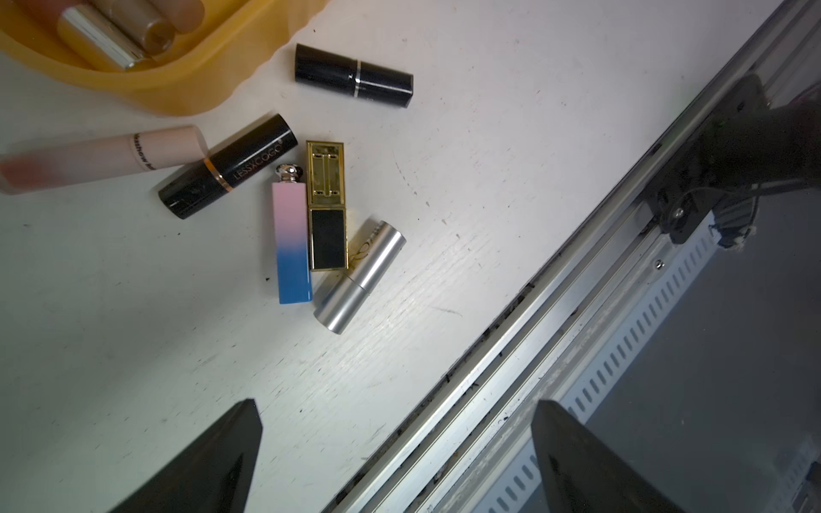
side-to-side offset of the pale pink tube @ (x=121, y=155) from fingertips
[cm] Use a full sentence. To be in line with the pale pink tube @ (x=121, y=155), the fingertips should slide 14.9 centimetres to the left.
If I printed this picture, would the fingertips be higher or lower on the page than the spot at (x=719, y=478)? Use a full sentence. The fingertips are higher in the picture.
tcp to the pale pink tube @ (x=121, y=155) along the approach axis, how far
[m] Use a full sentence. Counting only the direction the gripper points, the pale pink tube @ (x=121, y=155) is ahead of the jaw tips by 0.094 metres.
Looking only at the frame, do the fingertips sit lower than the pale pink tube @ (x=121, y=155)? Yes.
